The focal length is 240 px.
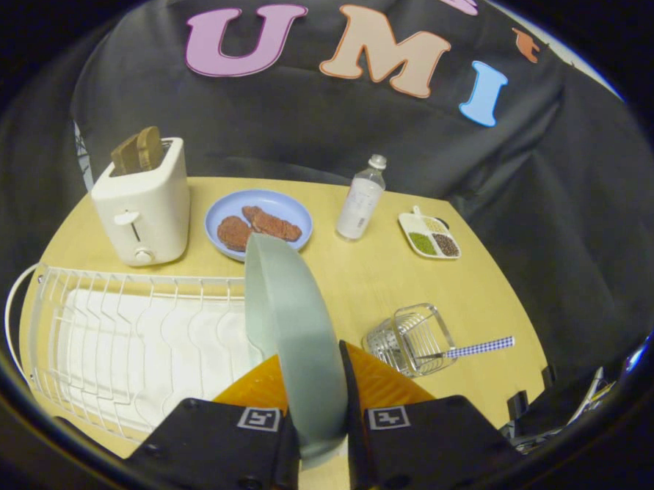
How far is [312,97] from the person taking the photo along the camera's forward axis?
545 mm

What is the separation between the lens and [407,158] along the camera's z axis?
2.428 feet

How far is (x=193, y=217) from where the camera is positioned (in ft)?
1.42

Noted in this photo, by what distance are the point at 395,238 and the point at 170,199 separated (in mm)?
471

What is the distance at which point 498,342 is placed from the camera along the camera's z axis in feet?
0.64

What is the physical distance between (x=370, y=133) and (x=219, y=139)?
45.7 centimetres

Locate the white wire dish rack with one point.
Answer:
(122, 338)

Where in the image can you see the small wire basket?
(409,338)

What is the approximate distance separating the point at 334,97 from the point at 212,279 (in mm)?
621

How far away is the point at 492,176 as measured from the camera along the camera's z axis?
0.79m

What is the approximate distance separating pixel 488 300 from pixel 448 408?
546 millimetres

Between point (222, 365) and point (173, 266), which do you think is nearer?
point (222, 365)

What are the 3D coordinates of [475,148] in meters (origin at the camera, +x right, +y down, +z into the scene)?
(0.549, -0.417, 0.700)

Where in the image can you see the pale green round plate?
(291, 331)

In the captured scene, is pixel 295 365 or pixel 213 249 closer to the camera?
pixel 295 365

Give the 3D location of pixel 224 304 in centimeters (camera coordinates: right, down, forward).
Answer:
(-14.1, 9.3, 30.2)

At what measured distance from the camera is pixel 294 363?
75 mm

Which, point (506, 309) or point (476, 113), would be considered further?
point (476, 113)

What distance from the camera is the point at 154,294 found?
27.4cm

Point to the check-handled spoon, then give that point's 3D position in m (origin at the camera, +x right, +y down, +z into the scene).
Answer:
[475,348], at (0.171, 0.134, 0.213)

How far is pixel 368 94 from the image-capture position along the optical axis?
0.56 meters
